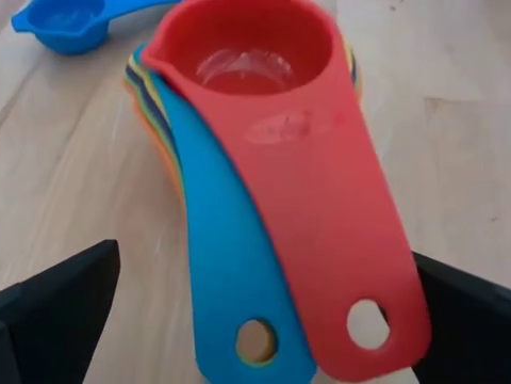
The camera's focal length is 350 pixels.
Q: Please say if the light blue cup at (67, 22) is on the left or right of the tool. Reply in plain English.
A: To line up with the light blue cup at (67, 22), the gripper must shift left.
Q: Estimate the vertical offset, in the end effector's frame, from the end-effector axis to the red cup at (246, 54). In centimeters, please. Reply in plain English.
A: In the end effector's frame, the vertical correction needed to align with the red cup at (246, 54) is 5.9 centimeters up.
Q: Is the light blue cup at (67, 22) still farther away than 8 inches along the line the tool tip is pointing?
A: no
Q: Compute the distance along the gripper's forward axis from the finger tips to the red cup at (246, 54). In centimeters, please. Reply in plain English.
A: Moving straight along its axis, the tool tip reaches the level of the red cup at (246, 54) after 4.5 centimeters.
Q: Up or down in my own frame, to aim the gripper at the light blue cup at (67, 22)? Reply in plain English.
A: In gripper coordinates, pointing straight at the light blue cup at (67, 22) requires the gripper to move up.
